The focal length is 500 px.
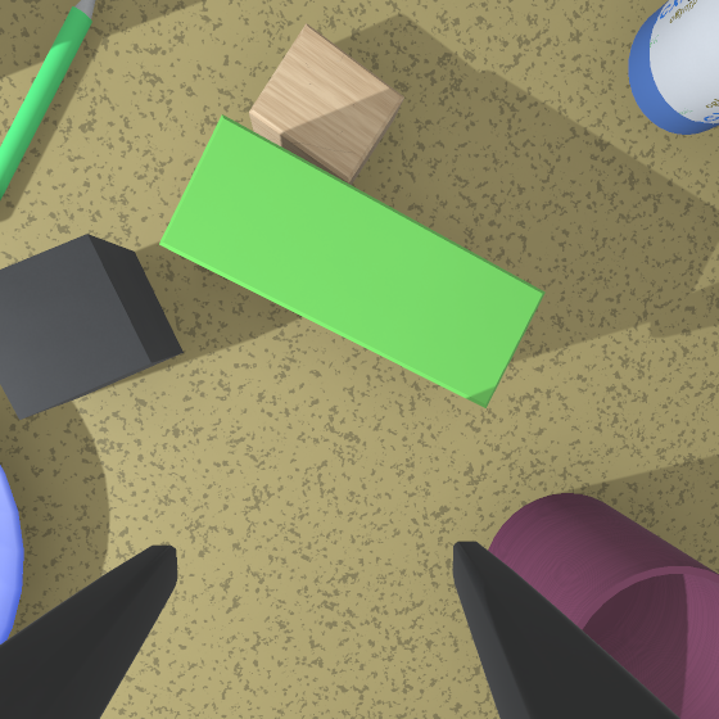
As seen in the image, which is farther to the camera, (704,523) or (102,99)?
(704,523)

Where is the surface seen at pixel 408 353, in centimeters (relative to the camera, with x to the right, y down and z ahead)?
(1.7, -0.2, 17.5)

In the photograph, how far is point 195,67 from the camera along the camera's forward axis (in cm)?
21.9

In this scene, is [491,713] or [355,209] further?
[491,713]

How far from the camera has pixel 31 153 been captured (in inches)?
8.46

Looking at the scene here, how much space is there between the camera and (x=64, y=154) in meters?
0.216

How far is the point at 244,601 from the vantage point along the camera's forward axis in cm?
24.3

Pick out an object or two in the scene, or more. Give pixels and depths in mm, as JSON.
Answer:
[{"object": "block", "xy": [349, 263], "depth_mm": 170}, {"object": "cube", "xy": [77, 324], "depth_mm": 176}, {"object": "mug", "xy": [642, 616], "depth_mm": 251}, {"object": "pen", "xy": [44, 90], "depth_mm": 207}]

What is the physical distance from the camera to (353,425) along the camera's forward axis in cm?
24.1

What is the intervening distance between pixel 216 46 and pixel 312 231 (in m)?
0.117

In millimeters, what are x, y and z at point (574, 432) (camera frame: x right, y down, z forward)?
(109, 37, 255)

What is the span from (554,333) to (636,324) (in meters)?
0.044

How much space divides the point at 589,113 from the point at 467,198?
7.3 centimetres

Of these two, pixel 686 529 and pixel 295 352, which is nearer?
pixel 295 352

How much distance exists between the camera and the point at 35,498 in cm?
22.8

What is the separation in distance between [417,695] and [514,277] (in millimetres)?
219

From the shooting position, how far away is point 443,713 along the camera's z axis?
0.260 metres

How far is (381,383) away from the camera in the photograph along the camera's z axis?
241 millimetres
